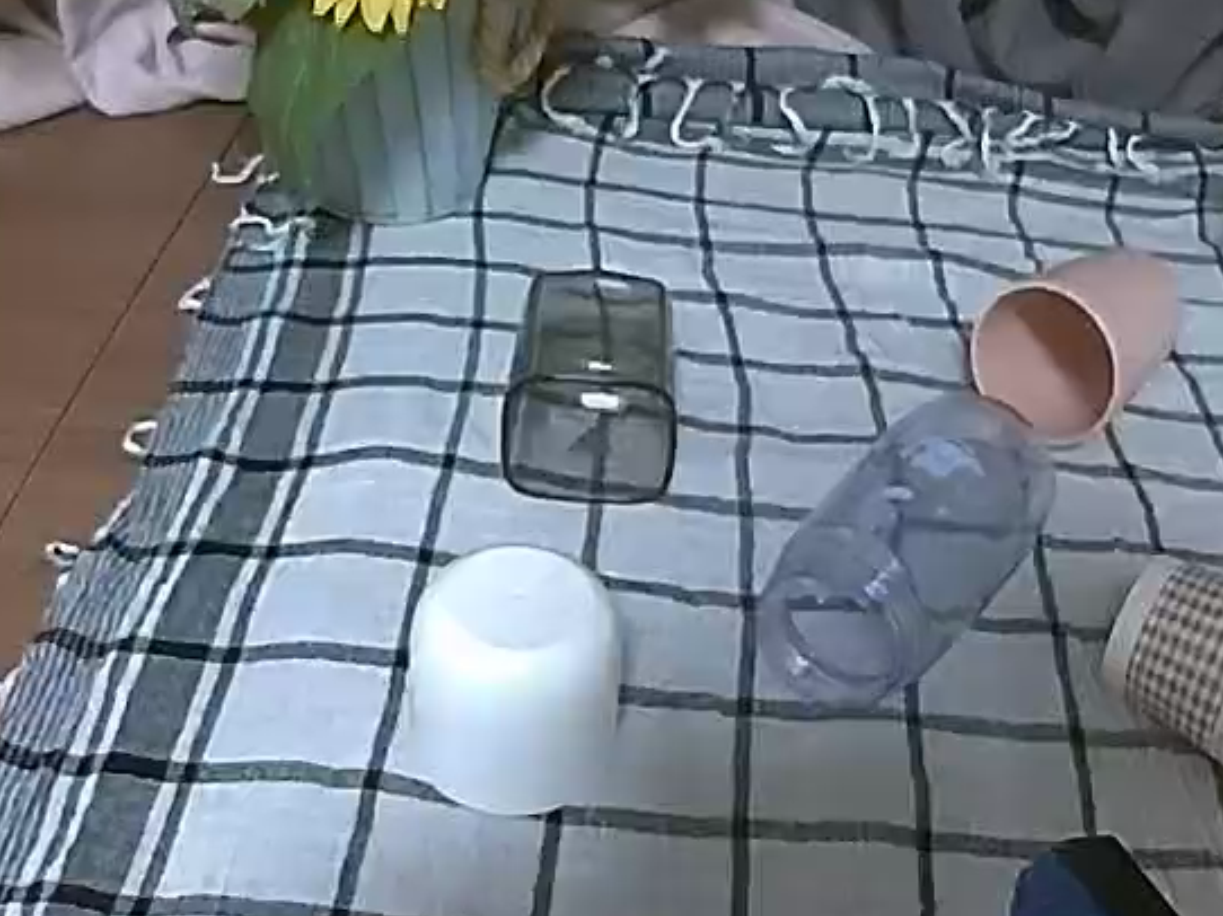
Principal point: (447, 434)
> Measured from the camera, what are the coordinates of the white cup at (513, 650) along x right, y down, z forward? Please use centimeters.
2.1, 5.6, 39.8
